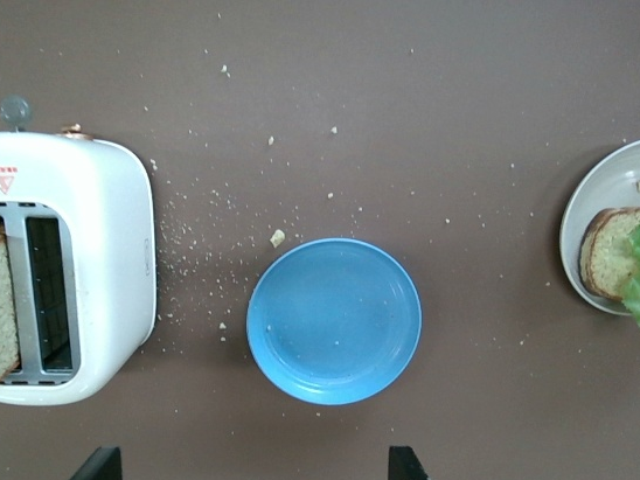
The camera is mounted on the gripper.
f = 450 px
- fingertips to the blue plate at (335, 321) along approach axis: 36.4 cm.
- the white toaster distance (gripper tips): 26.2 cm.
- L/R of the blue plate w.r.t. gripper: Right.
